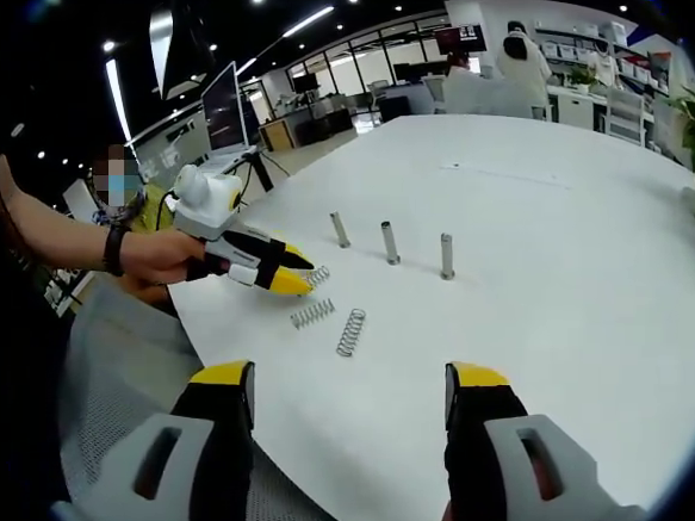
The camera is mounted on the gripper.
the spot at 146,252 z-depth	0.220 m
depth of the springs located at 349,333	0.259 m
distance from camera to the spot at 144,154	4.042 m
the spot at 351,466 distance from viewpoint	0.153 m
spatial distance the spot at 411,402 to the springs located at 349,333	0.100 m
